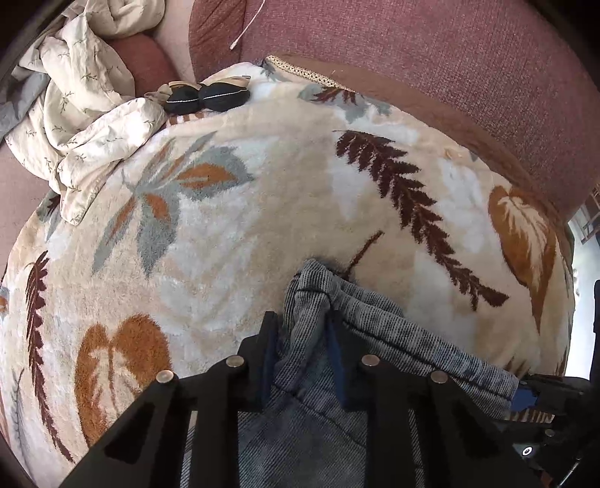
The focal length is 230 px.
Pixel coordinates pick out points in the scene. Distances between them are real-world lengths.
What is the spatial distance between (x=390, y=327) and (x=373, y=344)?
1.3cm

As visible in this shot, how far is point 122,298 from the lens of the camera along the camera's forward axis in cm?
13.0

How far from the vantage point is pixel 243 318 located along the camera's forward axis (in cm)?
13.1

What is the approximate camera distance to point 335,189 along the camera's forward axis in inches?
6.92

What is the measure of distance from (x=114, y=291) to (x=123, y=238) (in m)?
0.05

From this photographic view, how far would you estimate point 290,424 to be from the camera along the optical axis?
0.10 metres

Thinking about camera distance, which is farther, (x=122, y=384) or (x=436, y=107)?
(x=436, y=107)

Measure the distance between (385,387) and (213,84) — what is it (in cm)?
32.1

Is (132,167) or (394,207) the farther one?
(132,167)

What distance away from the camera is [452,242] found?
15.6cm

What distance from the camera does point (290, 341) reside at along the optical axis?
11.8 centimetres

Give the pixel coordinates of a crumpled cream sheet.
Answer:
[86, 124]

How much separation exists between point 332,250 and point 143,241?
0.475ft

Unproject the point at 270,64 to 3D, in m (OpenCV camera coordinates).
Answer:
(-0.047, -0.325, 0.279)

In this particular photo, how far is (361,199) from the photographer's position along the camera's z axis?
0.17 metres

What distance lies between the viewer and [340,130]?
8.08 inches

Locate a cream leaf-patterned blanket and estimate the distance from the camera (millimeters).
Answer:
(225, 244), 152 millimeters

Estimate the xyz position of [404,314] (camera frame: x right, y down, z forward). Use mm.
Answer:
(67, 35, 132)

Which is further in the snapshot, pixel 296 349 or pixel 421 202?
pixel 421 202
